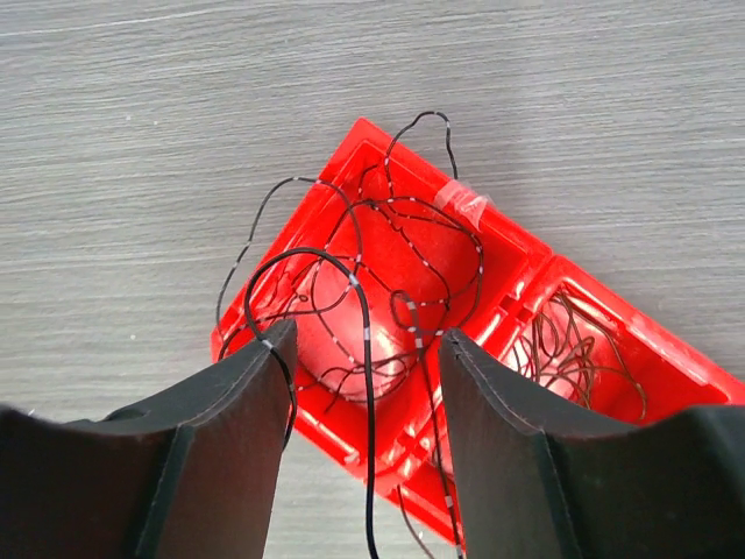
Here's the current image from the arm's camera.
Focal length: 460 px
The red plastic compartment tray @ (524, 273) is located 11.1cm from the end effector's fingertips.
